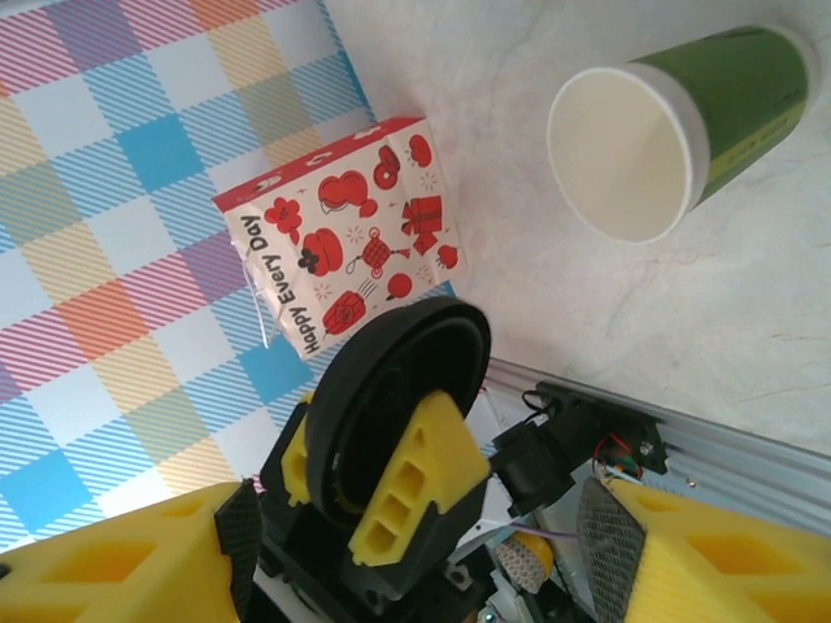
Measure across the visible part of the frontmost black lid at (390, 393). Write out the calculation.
Physical size ≈ 7.6 cm
Edges: (306, 479), (475, 308)
Size in pixels = sqrt((475 - 306)^2 + (479 - 308)^2) = 240 px
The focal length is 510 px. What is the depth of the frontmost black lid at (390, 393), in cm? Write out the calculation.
Depth = focal length * physical size / size in pixels = 510 * 7.6 / 240 = 16.1 cm
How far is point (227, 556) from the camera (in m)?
0.080
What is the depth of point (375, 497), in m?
0.180
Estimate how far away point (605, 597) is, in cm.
8.2
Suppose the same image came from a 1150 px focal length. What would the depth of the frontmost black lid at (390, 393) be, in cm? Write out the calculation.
Depth = focal length * physical size / size in pixels = 1150 * 7.6 / 240 = 36.4 cm
